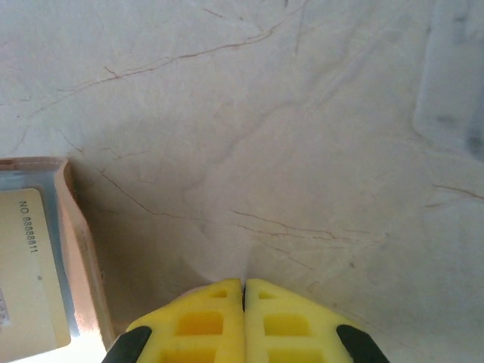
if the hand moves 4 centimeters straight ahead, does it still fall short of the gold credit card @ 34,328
No.
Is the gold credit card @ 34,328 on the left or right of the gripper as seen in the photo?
Left.
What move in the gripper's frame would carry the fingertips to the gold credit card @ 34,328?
Left: 9.3 centimeters, then down: 4.5 centimeters, then forward: 2.1 centimeters.
